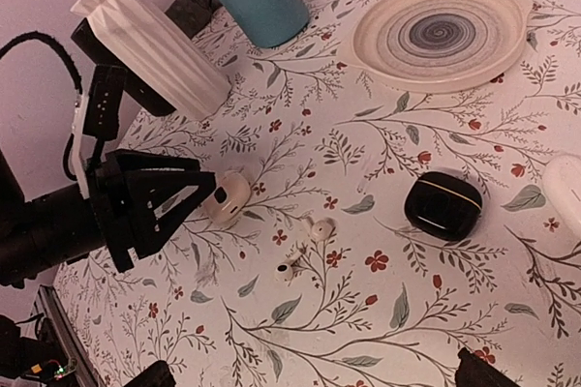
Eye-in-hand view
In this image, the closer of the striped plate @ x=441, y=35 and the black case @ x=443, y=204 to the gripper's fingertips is the black case.
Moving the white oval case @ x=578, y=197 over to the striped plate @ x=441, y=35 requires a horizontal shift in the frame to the left.
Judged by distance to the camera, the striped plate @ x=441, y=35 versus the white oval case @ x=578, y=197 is farther.
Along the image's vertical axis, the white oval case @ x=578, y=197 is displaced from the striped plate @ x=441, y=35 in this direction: down.
